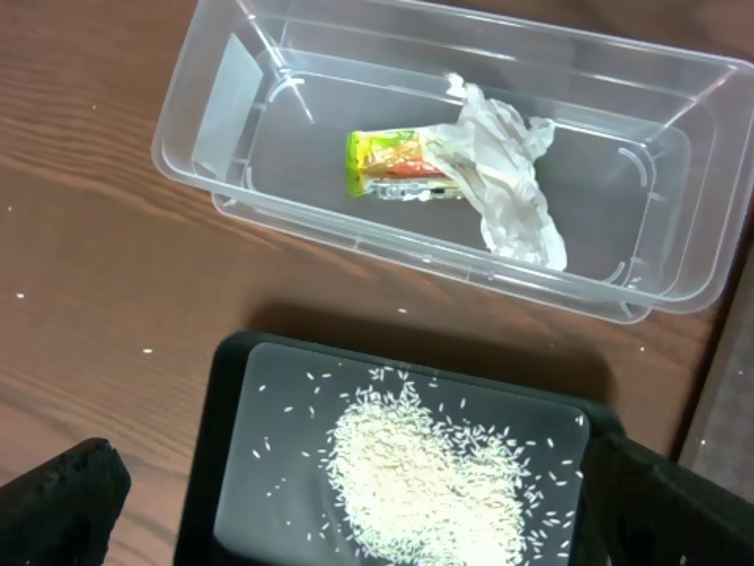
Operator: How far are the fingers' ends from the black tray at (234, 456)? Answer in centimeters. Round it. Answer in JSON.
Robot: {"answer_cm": 32}
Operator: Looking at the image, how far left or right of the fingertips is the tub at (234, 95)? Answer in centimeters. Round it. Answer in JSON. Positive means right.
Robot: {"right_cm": -8}
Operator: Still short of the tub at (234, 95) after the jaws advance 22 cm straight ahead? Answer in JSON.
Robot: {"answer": true}
